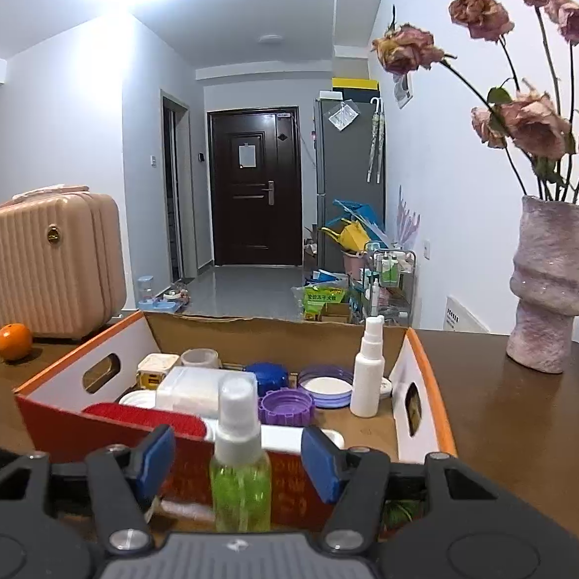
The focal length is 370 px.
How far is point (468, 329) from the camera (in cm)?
109.6
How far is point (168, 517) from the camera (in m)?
0.24
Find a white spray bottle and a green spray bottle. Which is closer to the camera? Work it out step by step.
White spray bottle: at (370, 364), depth ≈ 32.3 cm
Green spray bottle: at (238, 464), depth ≈ 16.8 cm
Depths: 16.8 < 32.3
Answer: green spray bottle
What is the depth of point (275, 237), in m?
4.68
